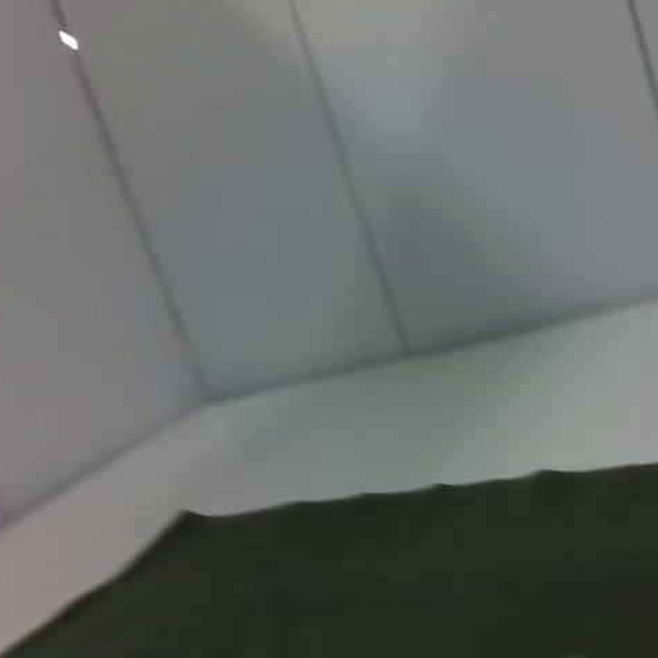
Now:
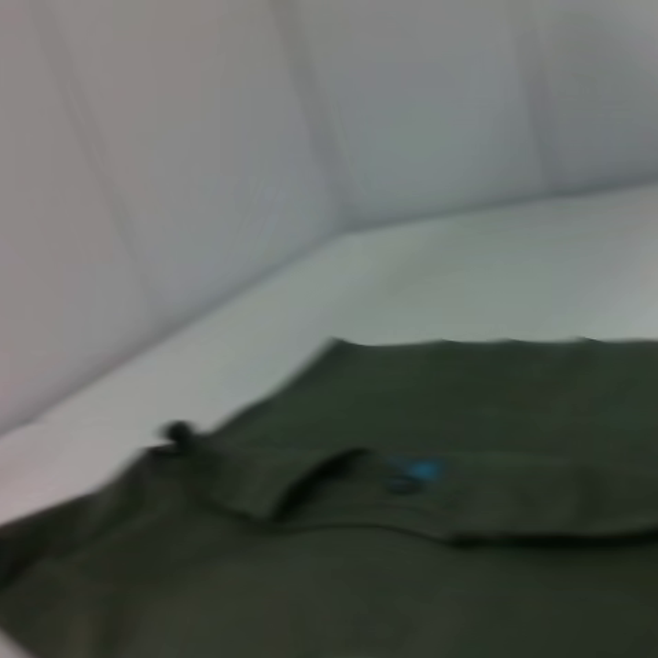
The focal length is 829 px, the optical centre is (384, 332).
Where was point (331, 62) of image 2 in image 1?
[177, 240]
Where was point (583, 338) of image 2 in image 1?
[438, 485]
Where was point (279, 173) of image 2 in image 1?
[124, 349]
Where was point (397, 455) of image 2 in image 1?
[250, 627]
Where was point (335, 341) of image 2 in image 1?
[184, 514]
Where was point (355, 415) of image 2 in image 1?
[203, 590]
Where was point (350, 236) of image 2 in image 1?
[202, 410]
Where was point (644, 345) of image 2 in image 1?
[498, 486]
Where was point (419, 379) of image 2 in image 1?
[274, 544]
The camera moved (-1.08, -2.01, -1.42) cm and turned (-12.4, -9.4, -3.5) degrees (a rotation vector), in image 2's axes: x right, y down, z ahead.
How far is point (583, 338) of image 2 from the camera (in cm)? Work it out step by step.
In image 1: (438, 485)
Lens distortion: small
Without the rotation = (438, 485) rotated by (12.4, 9.4, 3.5) degrees = (572, 312)
Parallax in y = 312 - 338 = -26 px
Pixels from centre = 312 - 332 = -20 px
Depth = (focal length · move down - pixels from centre · move ahead) / parallax = (829 · (-2.01) - (-20) · (-1.42)) / (-26) = (-1666.29 - 28.4) / (-26) = -1694.69 / (-26) = 65.2 cm
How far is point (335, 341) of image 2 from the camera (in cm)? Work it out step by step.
In image 1: (184, 514)
Lens distortion: small
Without the rotation = (184, 514) rotated by (12.4, 9.4, 3.5) degrees = (322, 321)
Parallax in y = 321 - 341 = -20 px
Pixels from centre = 321 - 332 = -11 px
Depth = (focal length · move down - pixels from centre · move ahead) / parallax = (829 · (-2.01) - (-11) · (-1.42)) / (-20) = (-1666.29 - 15.62) / (-20) = -1681.91 / (-20) = 84.1 cm
